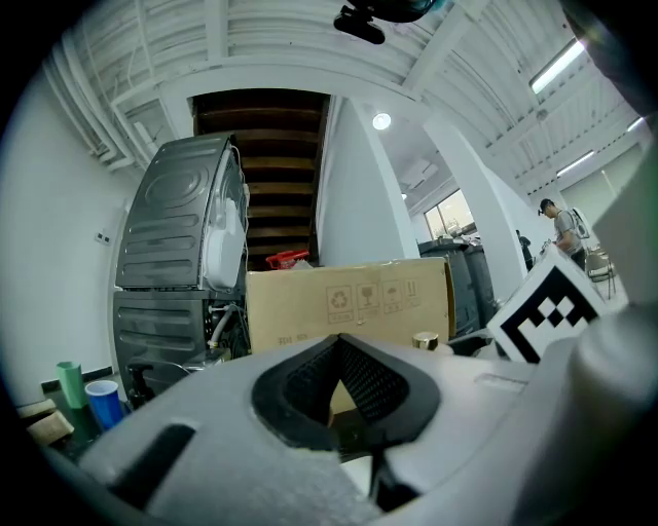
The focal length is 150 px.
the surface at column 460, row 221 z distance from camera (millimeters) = 5215
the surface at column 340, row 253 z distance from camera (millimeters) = 1432
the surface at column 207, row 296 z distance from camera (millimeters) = 439
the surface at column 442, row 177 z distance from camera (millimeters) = 4728
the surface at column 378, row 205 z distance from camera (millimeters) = 797
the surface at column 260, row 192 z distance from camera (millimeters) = 1488
